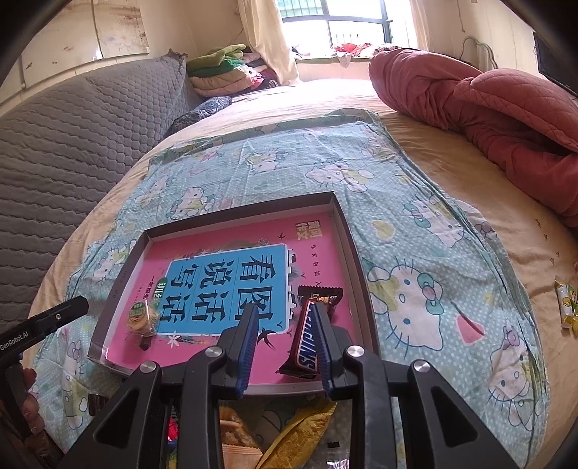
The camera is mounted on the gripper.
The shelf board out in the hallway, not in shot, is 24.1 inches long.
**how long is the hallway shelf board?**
It's 24.1 inches long.

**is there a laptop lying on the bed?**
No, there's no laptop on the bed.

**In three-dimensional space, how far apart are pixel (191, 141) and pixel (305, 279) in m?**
0.648 metres

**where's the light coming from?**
Daylight from the window at the back

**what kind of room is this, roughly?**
It looks like a bedroom, with the camera over a bed.

